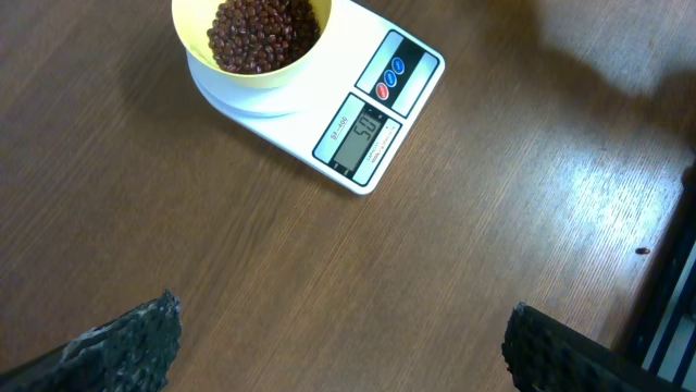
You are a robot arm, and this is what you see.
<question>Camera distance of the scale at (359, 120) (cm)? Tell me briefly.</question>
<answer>The z-distance from the camera to the scale at (359, 120) is 31.4 centimetres.</answer>
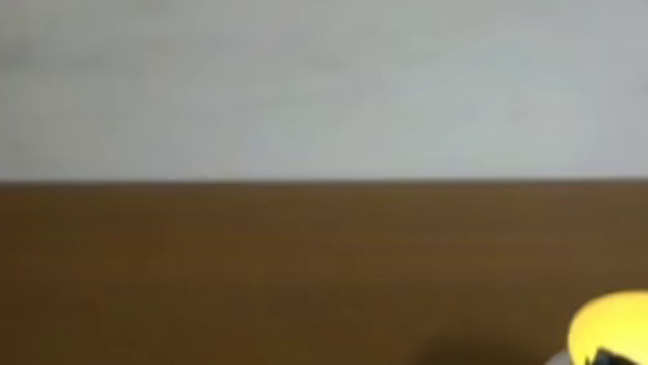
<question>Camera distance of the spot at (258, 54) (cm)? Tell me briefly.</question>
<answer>The z-distance from the camera to the spot at (258, 54) is 62.7 centimetres.</answer>
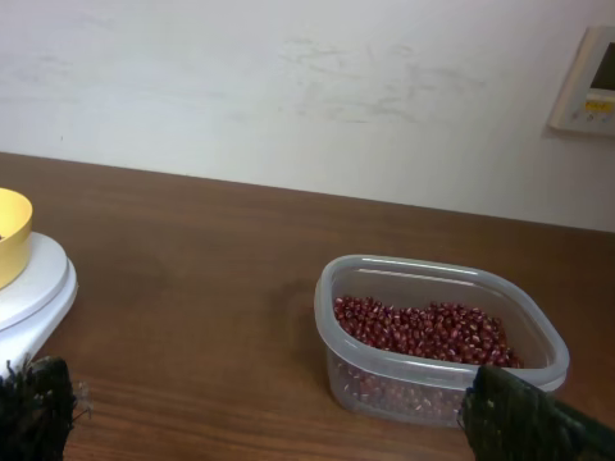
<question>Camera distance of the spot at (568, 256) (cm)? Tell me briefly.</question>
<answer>The z-distance from the camera to the spot at (568, 256) is 56.9 centimetres.</answer>
